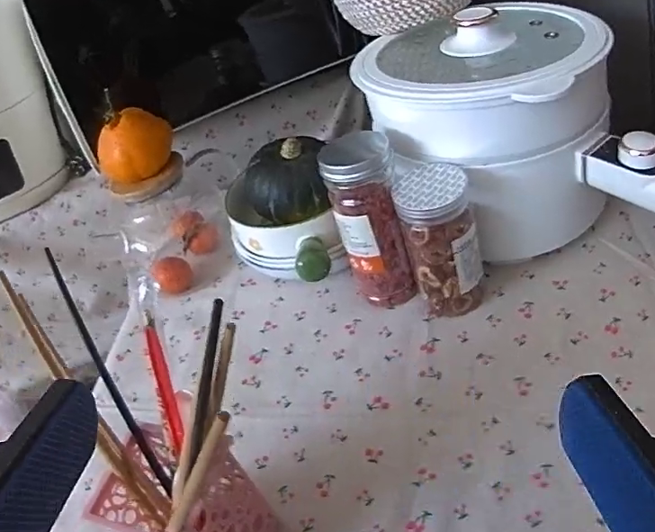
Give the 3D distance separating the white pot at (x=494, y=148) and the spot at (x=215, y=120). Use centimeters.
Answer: 40.9
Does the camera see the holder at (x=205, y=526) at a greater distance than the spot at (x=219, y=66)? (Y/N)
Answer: N.
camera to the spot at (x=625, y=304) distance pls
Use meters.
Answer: 0.407
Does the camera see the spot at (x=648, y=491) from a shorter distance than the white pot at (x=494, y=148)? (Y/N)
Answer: Y.
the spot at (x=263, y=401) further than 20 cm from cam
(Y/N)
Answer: Y.
